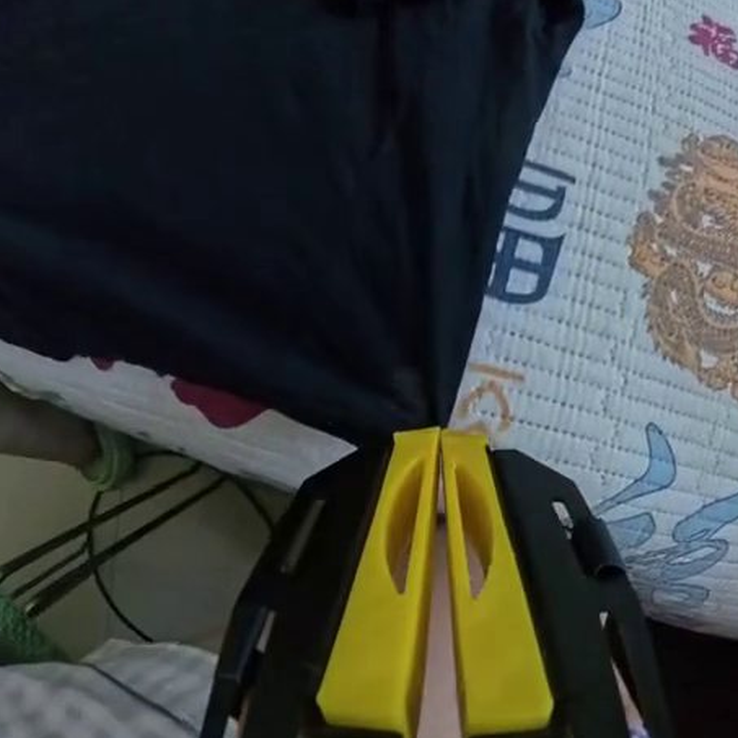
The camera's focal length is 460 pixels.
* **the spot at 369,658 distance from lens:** 6 centimeters
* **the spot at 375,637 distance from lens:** 6 centimeters
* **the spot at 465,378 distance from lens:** 22 centimeters
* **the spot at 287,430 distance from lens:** 24 centimeters
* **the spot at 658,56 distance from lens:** 23 centimeters
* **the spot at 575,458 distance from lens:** 21 centimeters
